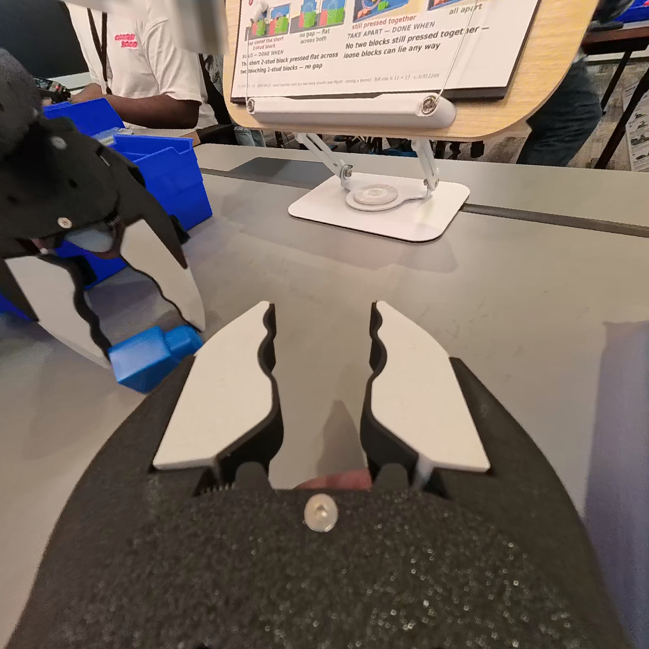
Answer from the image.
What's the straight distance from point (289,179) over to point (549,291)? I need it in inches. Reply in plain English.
roughly 17.4 inches
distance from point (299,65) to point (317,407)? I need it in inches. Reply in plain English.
Best guess: 12.6 inches.
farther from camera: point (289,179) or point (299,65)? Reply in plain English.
It's point (289,179).
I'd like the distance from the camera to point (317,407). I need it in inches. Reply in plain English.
It's 7.6 inches away.
